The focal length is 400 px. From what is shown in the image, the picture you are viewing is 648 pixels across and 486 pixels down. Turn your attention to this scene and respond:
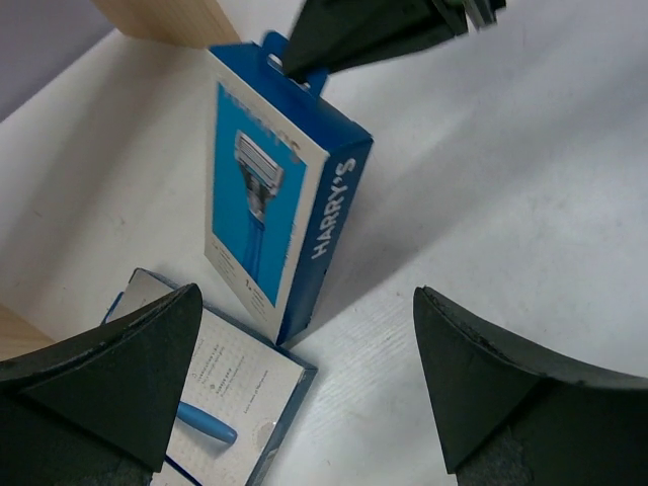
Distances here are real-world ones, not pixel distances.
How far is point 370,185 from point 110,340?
0.29 metres

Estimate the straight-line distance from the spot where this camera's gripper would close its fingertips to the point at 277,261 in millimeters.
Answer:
114

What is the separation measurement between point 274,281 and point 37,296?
0.33 meters

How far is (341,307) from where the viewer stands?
333 mm

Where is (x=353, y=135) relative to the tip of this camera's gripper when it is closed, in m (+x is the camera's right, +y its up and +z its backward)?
(0.020, 0.071, -0.042)

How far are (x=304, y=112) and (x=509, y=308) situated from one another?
21.1cm

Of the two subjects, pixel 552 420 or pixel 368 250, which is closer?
pixel 552 420

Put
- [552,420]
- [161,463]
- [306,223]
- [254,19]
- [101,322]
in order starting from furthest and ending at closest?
1. [254,19]
2. [101,322]
3. [306,223]
4. [161,463]
5. [552,420]

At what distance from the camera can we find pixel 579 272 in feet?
0.95

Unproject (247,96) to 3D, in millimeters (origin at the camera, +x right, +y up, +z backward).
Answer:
(-39, 79, -208)

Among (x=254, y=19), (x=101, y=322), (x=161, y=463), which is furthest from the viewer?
(x=254, y=19)

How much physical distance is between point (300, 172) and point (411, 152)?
0.18 meters

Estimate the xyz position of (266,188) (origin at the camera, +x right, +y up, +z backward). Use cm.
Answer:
(-3.3, 3.5, -23.5)

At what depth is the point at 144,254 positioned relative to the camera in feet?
1.35

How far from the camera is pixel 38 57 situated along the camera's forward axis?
525mm

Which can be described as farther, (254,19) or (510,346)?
(254,19)

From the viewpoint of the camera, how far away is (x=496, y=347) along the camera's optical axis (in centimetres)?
8.7

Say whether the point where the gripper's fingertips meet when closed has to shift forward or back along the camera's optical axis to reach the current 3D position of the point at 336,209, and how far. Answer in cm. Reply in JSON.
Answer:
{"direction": "forward", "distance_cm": 7.5}

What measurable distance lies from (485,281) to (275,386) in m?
0.18

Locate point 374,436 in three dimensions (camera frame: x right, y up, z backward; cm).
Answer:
(3.9, -14.2, -29.7)

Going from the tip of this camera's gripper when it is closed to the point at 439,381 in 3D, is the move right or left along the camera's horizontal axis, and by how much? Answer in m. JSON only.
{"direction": "right", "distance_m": 0.040}

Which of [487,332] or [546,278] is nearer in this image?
[487,332]

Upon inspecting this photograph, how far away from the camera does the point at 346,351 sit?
12.64 inches

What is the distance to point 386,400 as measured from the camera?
11.87 inches

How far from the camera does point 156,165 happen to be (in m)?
0.44

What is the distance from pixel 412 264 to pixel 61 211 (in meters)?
0.41

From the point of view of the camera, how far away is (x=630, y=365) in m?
0.26
